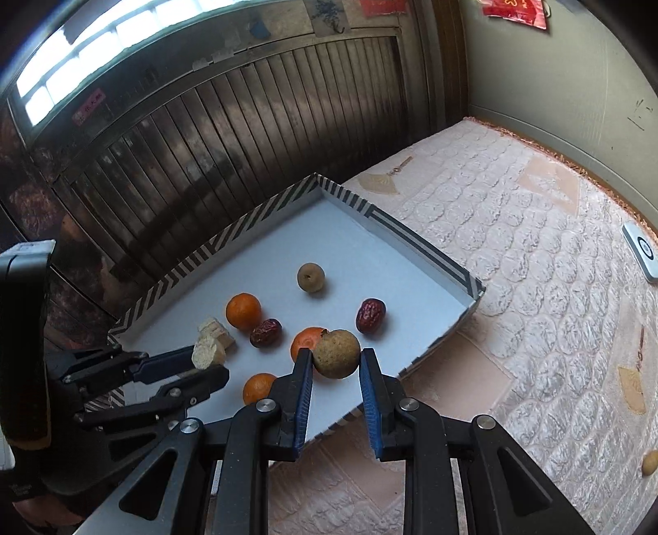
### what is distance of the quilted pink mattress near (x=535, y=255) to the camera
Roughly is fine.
8 inches.

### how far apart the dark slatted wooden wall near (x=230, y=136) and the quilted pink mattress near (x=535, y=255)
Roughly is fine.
16 inches.

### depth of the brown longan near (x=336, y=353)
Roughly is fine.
4 inches.

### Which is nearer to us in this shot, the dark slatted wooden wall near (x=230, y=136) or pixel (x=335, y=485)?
Pixel (x=335, y=485).

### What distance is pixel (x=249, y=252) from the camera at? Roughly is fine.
11 inches.

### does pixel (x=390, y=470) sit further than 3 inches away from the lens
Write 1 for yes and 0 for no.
1

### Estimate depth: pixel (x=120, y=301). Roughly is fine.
11 inches.

